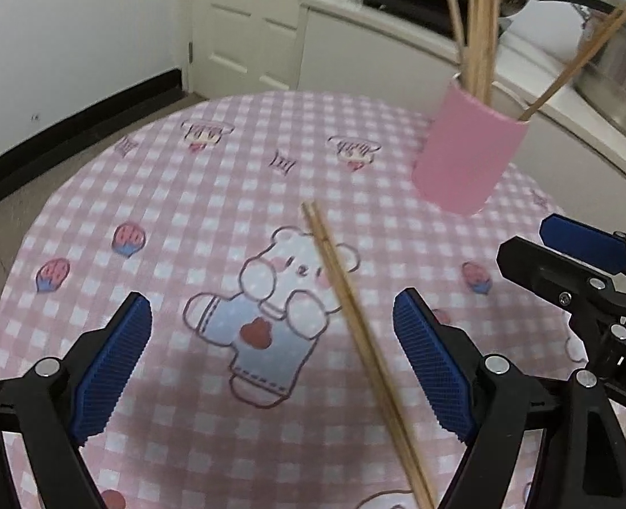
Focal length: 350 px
Camera distance of the spot at pixel 112,367 in mm? roughly 81 mm
Camera distance of the spot at pixel 433,39 in mm? roughly 457 mm
Camera distance of the spot at pixel 72,157 in mm? roughly 1219 mm
Camera distance of the spot at pixel 211,71 in mm? roughly 1444 mm
Camera distance of the spot at pixel 235,72 in mm? roughly 1374 mm
Camera distance of the spot at pixel 415,440 in mm? roughly 189 mm
The spot at pixel 9,245 — depth in mm? roughly 917 mm
I'm wondering how far the spot at pixel 415,440 is from the spot at pixel 235,72. Measure in mm. roughly 1543 mm
